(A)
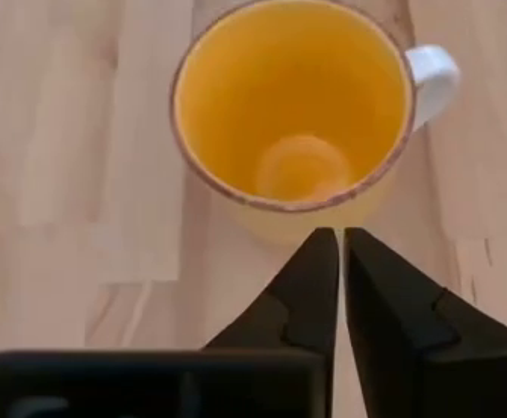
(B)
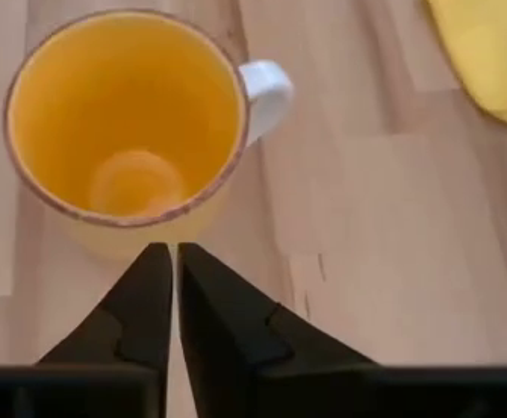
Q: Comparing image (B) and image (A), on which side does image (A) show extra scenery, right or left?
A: left
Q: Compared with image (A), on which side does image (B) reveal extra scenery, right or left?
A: right
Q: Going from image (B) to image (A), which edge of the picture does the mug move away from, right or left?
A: left
